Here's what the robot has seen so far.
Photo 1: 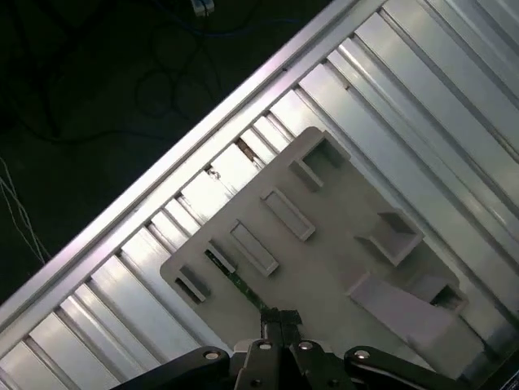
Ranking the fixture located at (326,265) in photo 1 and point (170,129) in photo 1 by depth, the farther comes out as point (170,129) in photo 1.
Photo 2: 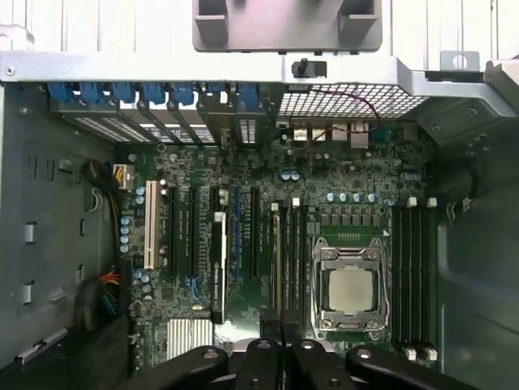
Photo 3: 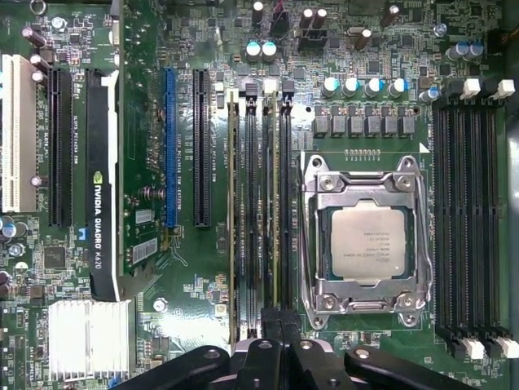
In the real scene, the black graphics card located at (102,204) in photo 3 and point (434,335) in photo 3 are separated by 19.9 cm, point to point.
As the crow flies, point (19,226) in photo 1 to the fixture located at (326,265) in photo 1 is 121.9 cm.
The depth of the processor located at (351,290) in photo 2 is 31.7 cm.
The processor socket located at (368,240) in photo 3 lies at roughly 18.7 cm from the camera.
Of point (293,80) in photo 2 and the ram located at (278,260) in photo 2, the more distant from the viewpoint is the ram located at (278,260) in photo 2.
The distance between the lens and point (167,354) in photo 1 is 30.8 cm.
